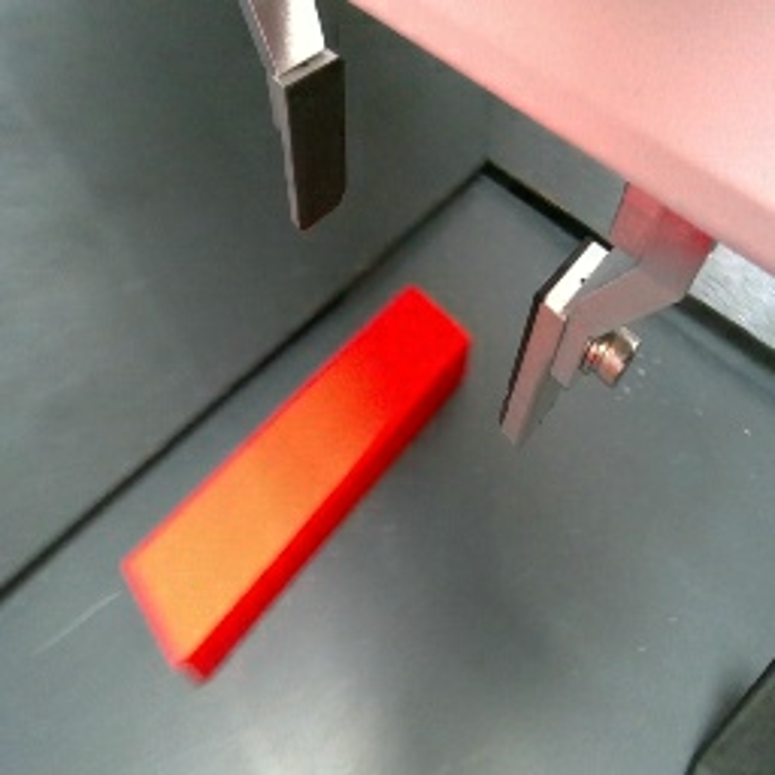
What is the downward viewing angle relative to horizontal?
About 53 degrees
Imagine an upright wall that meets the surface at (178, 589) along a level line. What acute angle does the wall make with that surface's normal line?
About 2 degrees
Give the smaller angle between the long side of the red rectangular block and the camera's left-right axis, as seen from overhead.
About 44 degrees
